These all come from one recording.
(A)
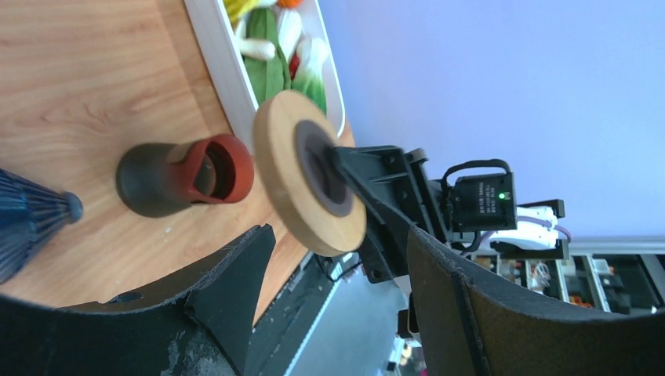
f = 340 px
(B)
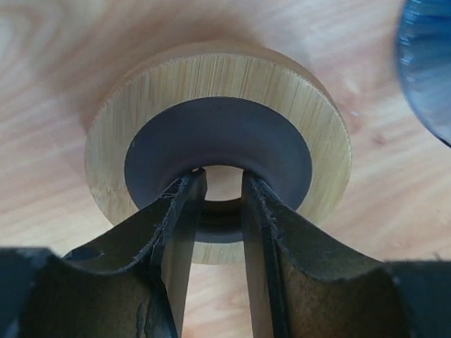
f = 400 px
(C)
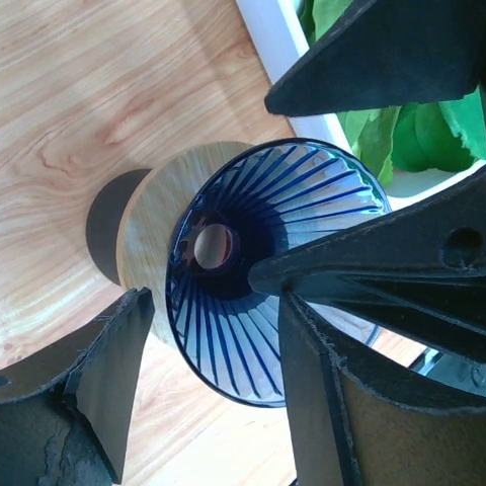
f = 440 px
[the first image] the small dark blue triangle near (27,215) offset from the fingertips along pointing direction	5.7 centimeters
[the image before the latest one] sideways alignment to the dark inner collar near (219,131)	right 0.1 centimeters
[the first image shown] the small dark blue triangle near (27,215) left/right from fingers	left 22.1 centimeters
